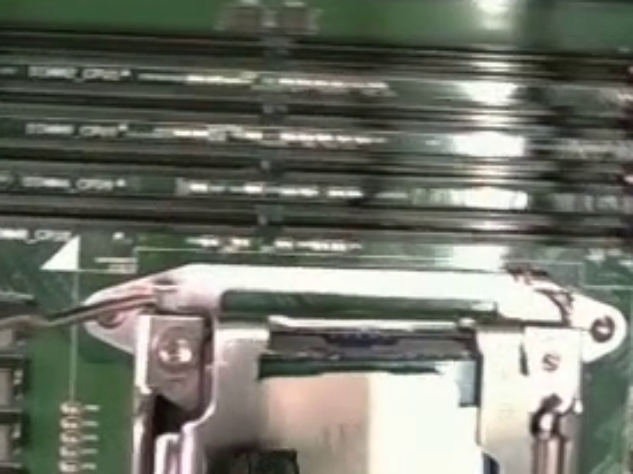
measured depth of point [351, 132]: 17.3 centimetres.
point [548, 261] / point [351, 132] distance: 4.6 centimetres.
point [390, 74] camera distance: 17.2 centimetres.
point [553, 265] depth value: 18.4 centimetres.
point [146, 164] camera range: 16.7 centimetres.
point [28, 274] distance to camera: 16.7 centimetres.
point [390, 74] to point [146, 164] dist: 4.9 centimetres.
